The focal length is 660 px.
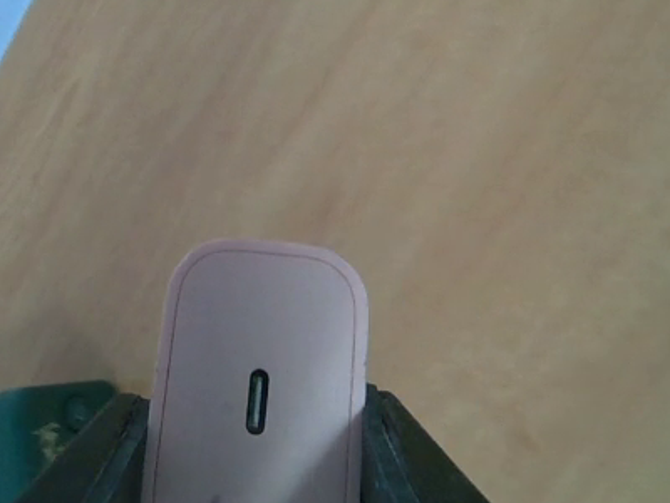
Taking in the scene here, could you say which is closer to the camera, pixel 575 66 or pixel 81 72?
pixel 575 66

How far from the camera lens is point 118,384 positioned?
286 millimetres

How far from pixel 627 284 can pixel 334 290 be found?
147mm

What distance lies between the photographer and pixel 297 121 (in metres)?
0.260

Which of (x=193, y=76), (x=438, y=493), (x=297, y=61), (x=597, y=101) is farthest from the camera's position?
(x=193, y=76)

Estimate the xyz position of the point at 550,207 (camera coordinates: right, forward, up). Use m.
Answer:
(0.068, 0.218, 0.015)

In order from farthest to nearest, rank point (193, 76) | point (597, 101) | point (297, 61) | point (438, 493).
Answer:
point (193, 76)
point (297, 61)
point (597, 101)
point (438, 493)

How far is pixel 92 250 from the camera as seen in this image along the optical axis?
0.300 metres

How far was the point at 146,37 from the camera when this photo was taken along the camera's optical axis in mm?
298

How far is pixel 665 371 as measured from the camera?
0.664 feet

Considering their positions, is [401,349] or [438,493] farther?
[401,349]

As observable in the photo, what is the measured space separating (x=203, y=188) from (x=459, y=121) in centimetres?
11.0

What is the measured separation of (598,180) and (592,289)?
0.034 meters

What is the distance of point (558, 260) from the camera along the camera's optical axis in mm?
216

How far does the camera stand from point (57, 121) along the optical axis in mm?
319

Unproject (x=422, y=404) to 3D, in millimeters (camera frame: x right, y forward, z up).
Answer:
(29, 230, -51)

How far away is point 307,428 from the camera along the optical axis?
0.280 feet

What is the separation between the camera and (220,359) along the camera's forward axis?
0.282 ft

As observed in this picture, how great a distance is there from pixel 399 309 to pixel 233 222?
7.8 cm

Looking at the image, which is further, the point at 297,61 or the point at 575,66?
the point at 297,61

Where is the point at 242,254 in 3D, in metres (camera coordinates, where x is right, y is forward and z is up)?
(-0.013, 0.089, 0.000)

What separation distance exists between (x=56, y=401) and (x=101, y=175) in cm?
10.9

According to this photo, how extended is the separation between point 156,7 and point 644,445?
260 mm
